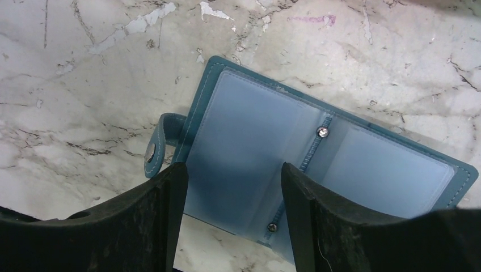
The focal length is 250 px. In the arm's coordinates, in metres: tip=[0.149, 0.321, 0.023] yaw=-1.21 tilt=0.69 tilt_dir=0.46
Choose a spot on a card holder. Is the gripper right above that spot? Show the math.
Card holder: pixel (256, 126)
Spot straight below the gripper: (234, 165)
Error right in the picture ≈ 0.013 m
Error up in the picture ≈ 0.025 m
Picture right, in the arm's axes = (cos(yaw), sin(yaw)) = (cos(-1.21), sin(-1.21)) = (0.353, -0.936)
Picture up, in the arm's axes = (-sin(yaw), cos(yaw)) = (0.936, 0.353)
Move = error right × picture right + error up × picture up = 0.013 × (0.353, -0.936) + 0.025 × (0.936, 0.353) = (0.028, -0.003) m
New position = tip + move = (0.149, 0.321) + (0.028, -0.003) = (0.177, 0.318) m
Length of the move = √(0.028² + (-0.003)²) = 0.028 m
Lined up (within 0.02 m)? 0.028 ≥ 0.02, so no
